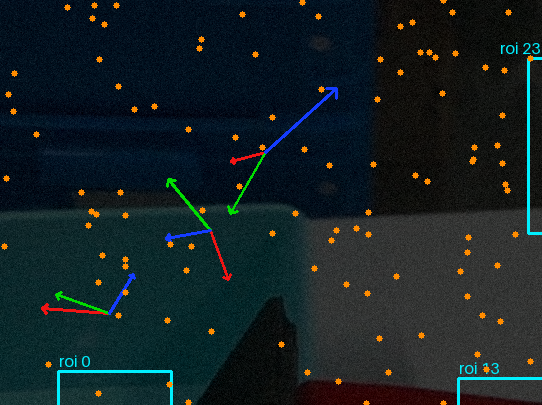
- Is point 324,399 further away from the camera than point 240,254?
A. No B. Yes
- A
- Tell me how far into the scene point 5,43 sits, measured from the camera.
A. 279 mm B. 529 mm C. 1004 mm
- B
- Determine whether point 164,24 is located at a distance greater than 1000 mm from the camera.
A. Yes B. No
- B
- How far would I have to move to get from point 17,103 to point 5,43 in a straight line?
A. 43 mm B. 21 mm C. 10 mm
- A
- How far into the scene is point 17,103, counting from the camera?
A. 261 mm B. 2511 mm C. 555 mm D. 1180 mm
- C
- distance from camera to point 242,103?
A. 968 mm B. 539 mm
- B
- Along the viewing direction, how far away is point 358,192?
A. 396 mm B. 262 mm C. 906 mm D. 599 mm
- D
